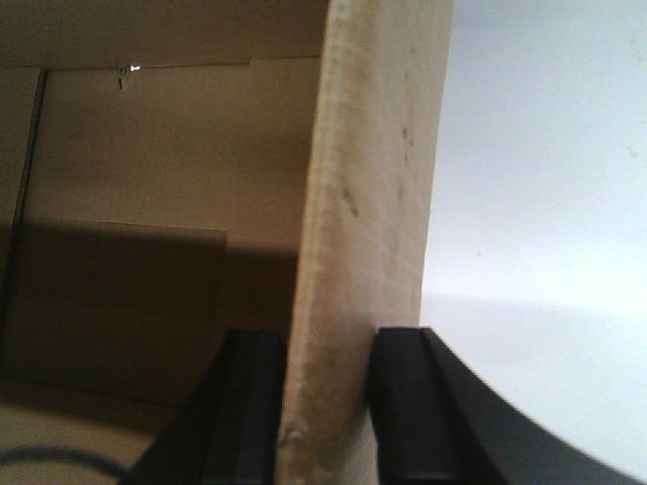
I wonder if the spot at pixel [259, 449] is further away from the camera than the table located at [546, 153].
no
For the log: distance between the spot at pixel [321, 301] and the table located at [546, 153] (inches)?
~14 in
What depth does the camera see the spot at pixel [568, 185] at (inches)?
~14 in
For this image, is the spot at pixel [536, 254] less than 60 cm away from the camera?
yes
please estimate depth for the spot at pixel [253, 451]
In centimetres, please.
~7 cm
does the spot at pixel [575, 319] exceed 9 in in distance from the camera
yes
